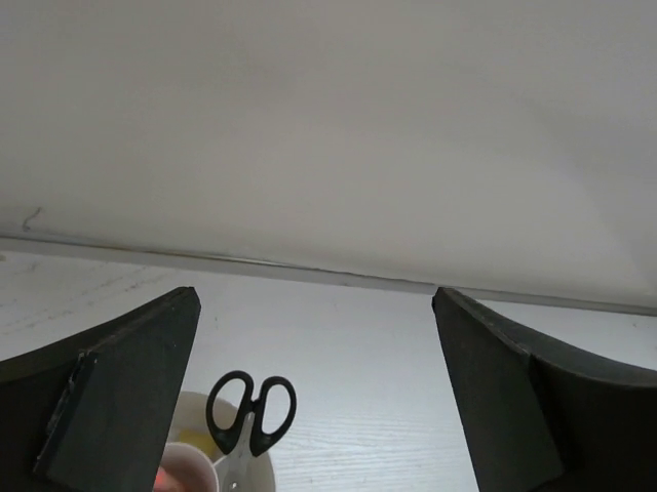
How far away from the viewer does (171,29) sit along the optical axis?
293mm

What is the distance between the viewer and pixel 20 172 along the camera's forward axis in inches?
15.26

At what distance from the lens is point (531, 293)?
653 millimetres

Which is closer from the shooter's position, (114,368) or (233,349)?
(114,368)

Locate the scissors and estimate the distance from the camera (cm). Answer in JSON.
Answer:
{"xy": [252, 409], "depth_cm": 30.0}

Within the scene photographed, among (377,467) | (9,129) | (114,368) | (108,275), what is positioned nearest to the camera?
(114,368)

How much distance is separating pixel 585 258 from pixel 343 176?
40.4cm

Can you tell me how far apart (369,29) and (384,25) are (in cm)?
1.2

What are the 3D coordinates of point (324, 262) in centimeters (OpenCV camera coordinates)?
(-0.9, 1.5, 54.6)

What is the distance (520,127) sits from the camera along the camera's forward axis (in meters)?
0.387

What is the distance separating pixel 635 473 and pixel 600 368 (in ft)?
0.064

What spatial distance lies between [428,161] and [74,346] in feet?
1.241

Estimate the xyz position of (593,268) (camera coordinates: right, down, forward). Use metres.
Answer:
(0.400, 0.025, 0.606)

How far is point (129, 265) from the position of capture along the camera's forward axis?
1.506 ft

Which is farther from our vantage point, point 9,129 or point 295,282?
point 295,282

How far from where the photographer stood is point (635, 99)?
0.371m

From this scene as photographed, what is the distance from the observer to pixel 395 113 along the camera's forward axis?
364mm

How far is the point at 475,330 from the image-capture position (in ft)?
0.359
